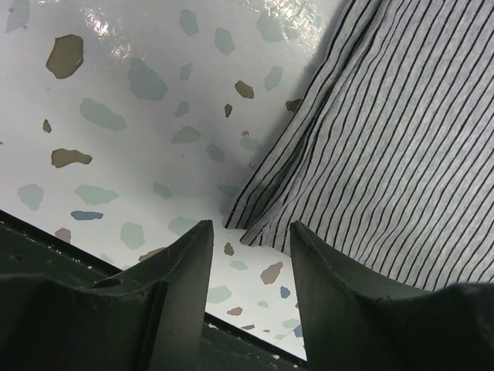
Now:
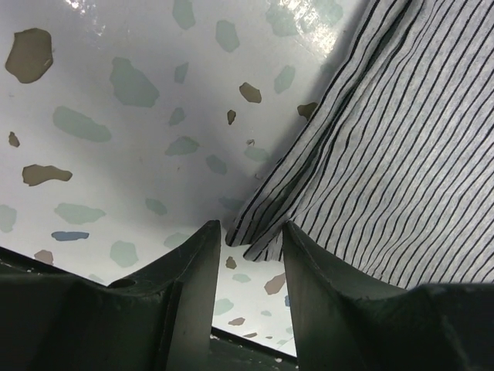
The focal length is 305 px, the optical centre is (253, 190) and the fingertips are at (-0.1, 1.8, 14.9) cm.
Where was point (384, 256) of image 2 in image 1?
[373, 247]
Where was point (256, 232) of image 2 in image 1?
[251, 217]
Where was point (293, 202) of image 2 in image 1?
[284, 189]
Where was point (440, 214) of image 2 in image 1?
[424, 207]
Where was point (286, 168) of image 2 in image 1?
[276, 155]
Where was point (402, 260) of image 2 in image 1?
[391, 252]
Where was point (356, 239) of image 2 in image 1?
[345, 229]
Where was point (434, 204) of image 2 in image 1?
[418, 197]
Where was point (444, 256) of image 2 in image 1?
[431, 249]
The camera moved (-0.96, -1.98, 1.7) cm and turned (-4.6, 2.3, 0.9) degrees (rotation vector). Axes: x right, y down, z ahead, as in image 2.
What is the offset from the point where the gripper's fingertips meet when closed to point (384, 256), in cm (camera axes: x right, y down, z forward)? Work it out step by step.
In image 1: (373, 247)
Lens distortion: small
Without the rotation = (373, 247) rotated by (4.6, -2.3, -0.9) degrees = (358, 220)
Disparity in y = 220 − 256 = -36 px
Pixels from centre = 220 − 190 = 30 px
Depth = (focal length × move down − pixels from centre × move ahead) / disparity = (305 × (-1.98) − 30 × 1.7) / (-36) = (-603.9 − 51) / (-36) = -654.9 / (-36) = 18.2 cm
Right of the camera = (x − centre x) × depth / focal length = (384 − 253) × 18.2 / 305 = 7.8 cm
Down from the camera = (y − centre y) × depth / focal length = (256 − 190) × 18.2 / 305 = 3.9 cm
Offset = (right, down, depth) − fingertips = (7.8, 3.9, 18.2) − (-0.1, 1.8, 14.9) = (7.9, 2.1, 3.3) cm
Between the fingers? no
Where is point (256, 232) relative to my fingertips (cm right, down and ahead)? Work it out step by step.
In image 1: (251, 217)
Lens distortion: small
Without the rotation = (251, 217) rotated by (4.6, -2.3, -0.9) degrees = (239, 193)
Disparity in y = 193 − 232 = -39 px
Pixels from centre = 193 − 190 = 3 px
Depth = (focal length × move down − pixels from centre × move ahead) / disparity = (305 × (-1.98) − 3 × 1.7) / (-39) = (-603.9 − 5.1) / (-39) = -609 / (-39) = 15.6 cm
Right of the camera = (x − centre x) × depth / focal length = (256 − 253) × 15.6 / 305 = 0.2 cm
Down from the camera = (y − centre y) × depth / focal length = (232 − 190) × 15.6 / 305 = 2.1 cm
Offset = (right, down, depth) − fingertips = (0.2, 2.1, 15.6) − (-0.1, 1.8, 14.9) = (0.3, 0.3, 0.7) cm
Between the fingers? yes
